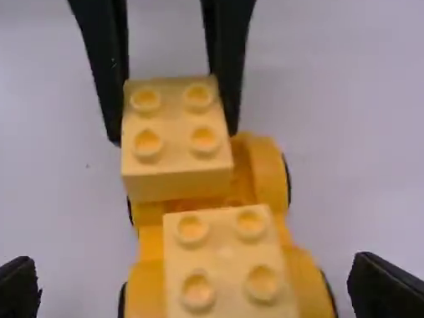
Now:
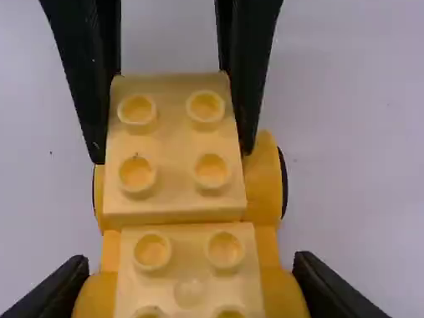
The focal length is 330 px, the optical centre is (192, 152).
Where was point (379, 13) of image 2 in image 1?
[348, 45]
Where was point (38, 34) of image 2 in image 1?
[57, 74]
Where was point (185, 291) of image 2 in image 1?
[222, 257]
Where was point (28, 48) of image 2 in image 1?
[49, 87]
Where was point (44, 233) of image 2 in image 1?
[81, 240]
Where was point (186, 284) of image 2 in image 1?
[220, 252]
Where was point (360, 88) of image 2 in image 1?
[339, 106]
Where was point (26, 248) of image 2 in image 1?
[66, 254]
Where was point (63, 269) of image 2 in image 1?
on the gripper
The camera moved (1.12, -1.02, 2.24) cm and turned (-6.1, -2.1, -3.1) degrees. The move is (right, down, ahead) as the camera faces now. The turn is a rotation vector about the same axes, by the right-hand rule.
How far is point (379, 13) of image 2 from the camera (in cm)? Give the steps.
Match in image 1: (348, 45)
Lens distortion: small
Corrected for the turn = (348, 45) rotated by (6.1, 2.1, 3.1) degrees = (377, 12)
Parallax in x = 377 − 379 = -2 px, too small to triangulate
Depth by eye ≈ 19.1 cm
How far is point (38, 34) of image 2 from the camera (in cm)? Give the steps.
Match in image 1: (57, 74)
Lens distortion: small
Corrected for the turn = (57, 74) rotated by (6.1, 2.1, 3.1) degrees = (72, 30)
Parallax in x = 72 − 38 = 34 px
Pixels from centre = 72 − 192 = -120 px
Depth = (focal length × move right − pixels from centre × move ahead) ÷ parallax = (330 × 1.12 − (-120) × 2.24) ÷ 34 = (369.6 − (-268.8)) ÷ 34 = 638.4 ÷ 34 = 18.8 cm
